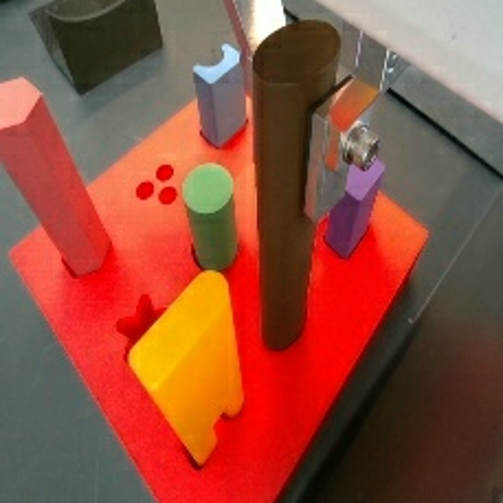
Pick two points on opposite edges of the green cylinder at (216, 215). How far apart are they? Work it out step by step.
Physical size ~ 2.8 cm
Edges: (189, 218), (233, 214)
Apparent size = sqrt((233 - 189)**2 + (218 - 214)**2) = 44 px
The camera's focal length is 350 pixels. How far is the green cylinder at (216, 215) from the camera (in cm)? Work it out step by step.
Distance = focal length * physical size / apparent size = 350 * 2.8 / 44 = 22.3 cm
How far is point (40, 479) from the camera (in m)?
0.234
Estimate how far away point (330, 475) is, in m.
0.220
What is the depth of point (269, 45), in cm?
11.7
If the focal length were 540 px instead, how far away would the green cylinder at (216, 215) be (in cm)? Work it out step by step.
Distance = focal length * physical size / apparent size = 540 * 2.8 / 44 = 34.4 cm
